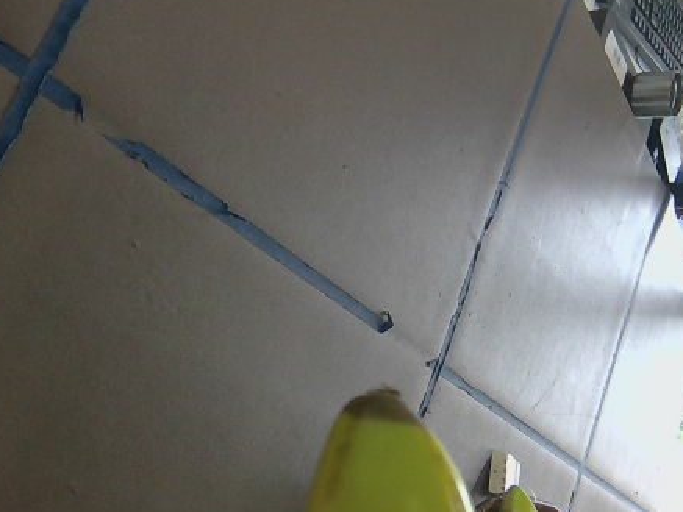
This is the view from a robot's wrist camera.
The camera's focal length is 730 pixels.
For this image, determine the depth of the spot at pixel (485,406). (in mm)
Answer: The camera is 678 millimetres from the spot at pixel (485,406).
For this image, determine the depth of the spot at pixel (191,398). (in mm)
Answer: The camera is 403 millimetres from the spot at pixel (191,398).
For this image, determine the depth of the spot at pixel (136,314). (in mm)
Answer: The camera is 370 millimetres from the spot at pixel (136,314).
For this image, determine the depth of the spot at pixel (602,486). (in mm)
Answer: The camera is 965 millimetres from the spot at pixel (602,486).
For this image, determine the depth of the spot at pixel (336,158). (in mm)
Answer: The camera is 478 millimetres from the spot at pixel (336,158).
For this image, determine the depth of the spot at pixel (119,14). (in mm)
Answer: The camera is 348 millimetres from the spot at pixel (119,14).
